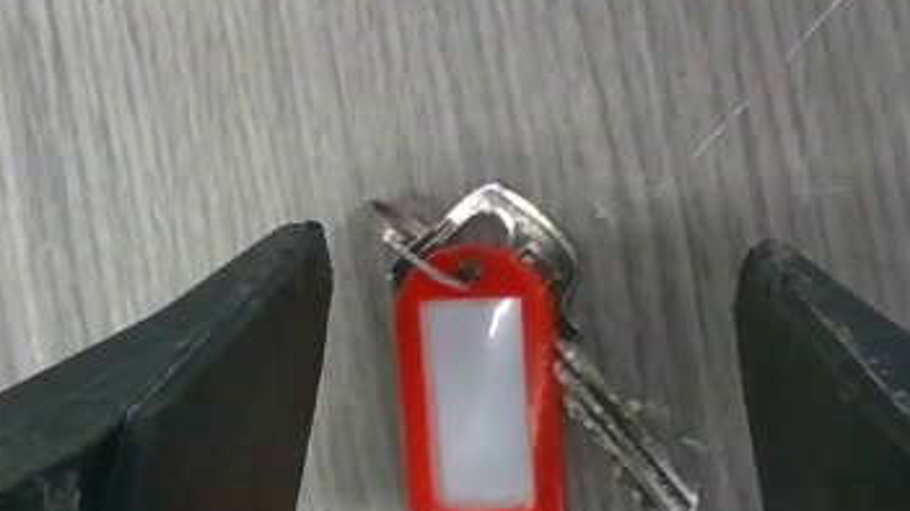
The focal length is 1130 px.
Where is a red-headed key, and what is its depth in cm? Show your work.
Position in the image: (475, 320)
Edge pixels: (404, 423), (565, 411)
Apparent size = √((565 - 404)² + (423 - 411)²) = 161 px
Actual size ≈ 2.2 cm
Depth = focal length · actual size / apparent size = 1130 · 2.2 / 161 = 15.4 cm
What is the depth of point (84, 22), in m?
0.167
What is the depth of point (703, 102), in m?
0.155
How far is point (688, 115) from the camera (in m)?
0.155
